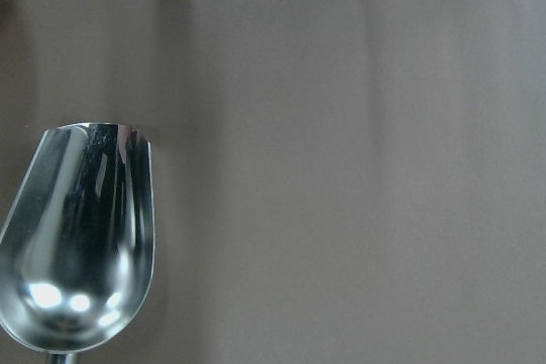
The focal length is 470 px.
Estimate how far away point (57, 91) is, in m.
0.331
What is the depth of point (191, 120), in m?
0.335
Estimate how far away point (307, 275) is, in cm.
33.3
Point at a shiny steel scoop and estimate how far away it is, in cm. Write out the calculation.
Pixel: (77, 245)
Opposite edges: (39, 349), (128, 128)
Size in pixels = √((128 − 39)² + (349 − 128)²) = 238 px
Physical size ≈ 14.6 cm
Depth = focal length × physical size / size in pixels = 470 × 14.6 / 238 = 28.8 cm
